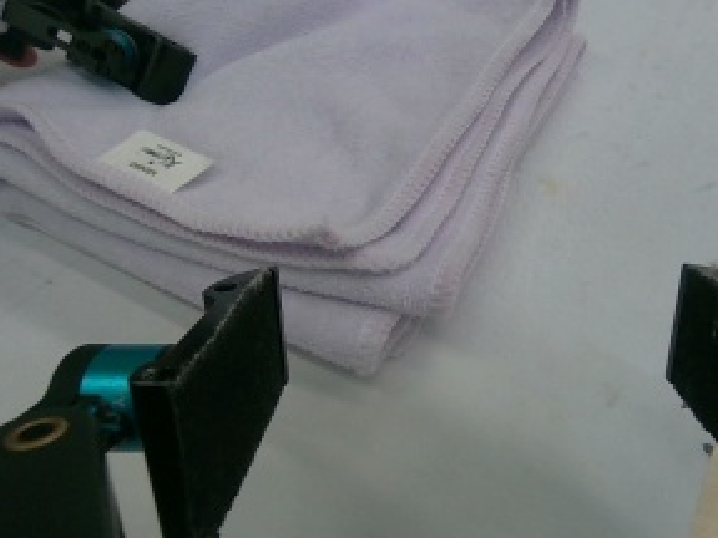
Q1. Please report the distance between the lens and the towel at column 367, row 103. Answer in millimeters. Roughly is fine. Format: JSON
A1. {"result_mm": 188}

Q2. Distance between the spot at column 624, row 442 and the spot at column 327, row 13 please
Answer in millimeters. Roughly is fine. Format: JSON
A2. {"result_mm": 192}

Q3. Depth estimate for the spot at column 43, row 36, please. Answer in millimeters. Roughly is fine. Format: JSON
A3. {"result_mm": 198}

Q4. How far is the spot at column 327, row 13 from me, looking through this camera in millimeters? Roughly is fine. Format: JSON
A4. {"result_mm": 224}

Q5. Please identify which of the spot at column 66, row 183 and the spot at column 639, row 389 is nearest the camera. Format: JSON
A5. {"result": "spot at column 639, row 389"}

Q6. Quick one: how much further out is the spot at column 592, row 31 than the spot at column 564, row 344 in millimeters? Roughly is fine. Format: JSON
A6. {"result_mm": 109}

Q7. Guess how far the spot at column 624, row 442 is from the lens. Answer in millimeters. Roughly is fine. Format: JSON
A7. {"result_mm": 127}

